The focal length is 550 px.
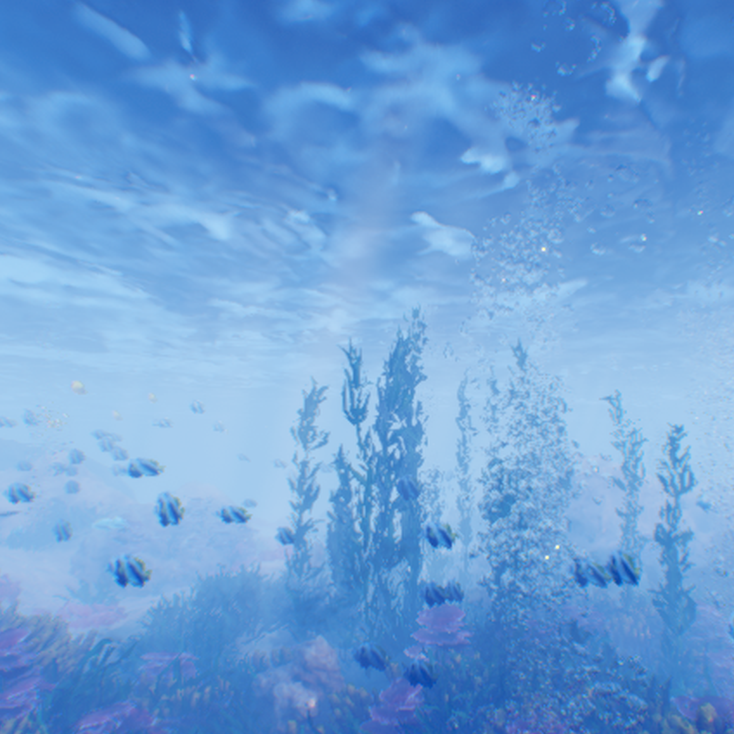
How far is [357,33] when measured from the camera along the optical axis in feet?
34.4

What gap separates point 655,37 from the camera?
9.99 meters

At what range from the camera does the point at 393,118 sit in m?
12.8

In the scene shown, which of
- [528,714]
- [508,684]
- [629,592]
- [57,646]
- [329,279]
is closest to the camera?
[528,714]

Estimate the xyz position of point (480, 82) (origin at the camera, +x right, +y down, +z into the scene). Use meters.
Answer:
(2.33, -5.65, 11.46)

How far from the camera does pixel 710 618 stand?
42.8 ft

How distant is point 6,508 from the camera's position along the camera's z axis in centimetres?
2630

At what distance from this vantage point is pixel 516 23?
9963 millimetres

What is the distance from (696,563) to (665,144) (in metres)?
14.3

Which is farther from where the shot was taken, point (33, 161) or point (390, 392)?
point (33, 161)

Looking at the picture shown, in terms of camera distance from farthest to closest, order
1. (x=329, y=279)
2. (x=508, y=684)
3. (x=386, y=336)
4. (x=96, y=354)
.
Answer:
(x=96, y=354) > (x=386, y=336) > (x=329, y=279) > (x=508, y=684)

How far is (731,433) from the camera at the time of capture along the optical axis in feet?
193

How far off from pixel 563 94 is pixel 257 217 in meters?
9.90

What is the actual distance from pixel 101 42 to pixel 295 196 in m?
6.19

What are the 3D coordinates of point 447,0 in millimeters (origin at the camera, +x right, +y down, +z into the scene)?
(1390, -5996, 9637)

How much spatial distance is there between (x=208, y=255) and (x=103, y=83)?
9307 millimetres

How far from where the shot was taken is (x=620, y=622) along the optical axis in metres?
14.0

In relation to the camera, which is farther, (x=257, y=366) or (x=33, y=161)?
(x=257, y=366)

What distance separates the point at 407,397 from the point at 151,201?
10.1 m

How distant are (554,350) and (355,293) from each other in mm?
16878

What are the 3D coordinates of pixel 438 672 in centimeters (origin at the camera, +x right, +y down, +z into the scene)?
(133, 564, 966)

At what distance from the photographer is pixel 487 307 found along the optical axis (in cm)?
2674
